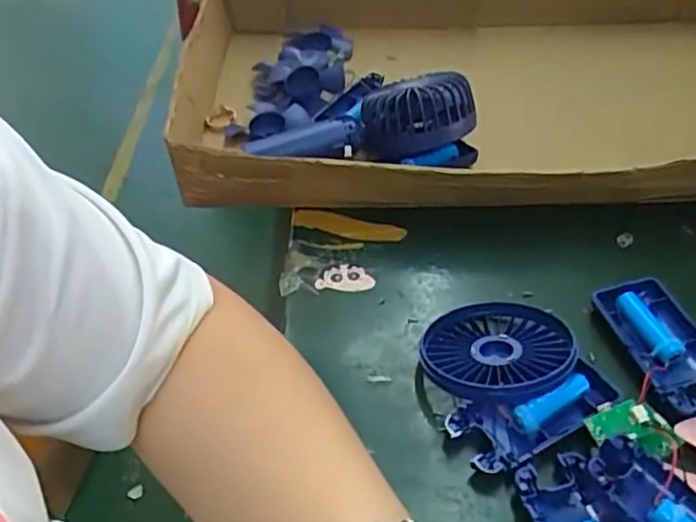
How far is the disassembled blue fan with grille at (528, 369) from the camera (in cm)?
36.4
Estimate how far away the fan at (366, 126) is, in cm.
48.8
